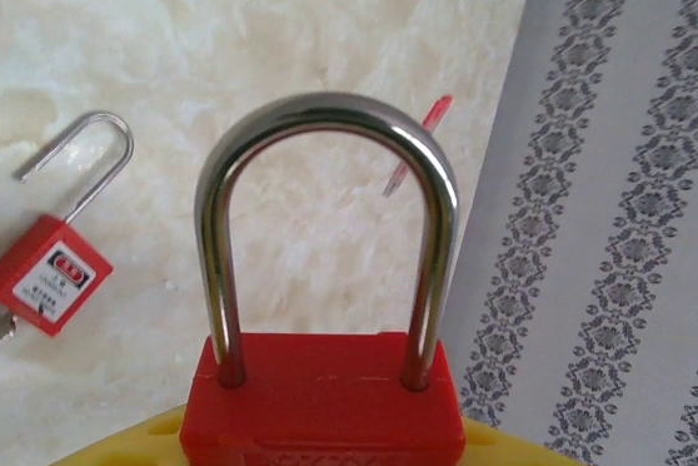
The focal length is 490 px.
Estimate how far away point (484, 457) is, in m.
0.07
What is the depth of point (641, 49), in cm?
61.9
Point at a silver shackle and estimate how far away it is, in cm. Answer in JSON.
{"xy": [312, 112], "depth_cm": 5.1}
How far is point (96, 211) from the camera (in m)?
0.26
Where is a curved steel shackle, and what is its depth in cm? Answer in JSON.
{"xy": [50, 149], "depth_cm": 23.0}
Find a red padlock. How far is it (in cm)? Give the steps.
Pixel: (323, 452)
Opposite edges: (210, 324), (438, 324)
Apparent span = 438 − 210 = 228 px
Physical span ≈ 3.2 cm
Depth = focal length × physical span ÷ apparent span = 490 × 3.2 ÷ 228 = 6.9 cm
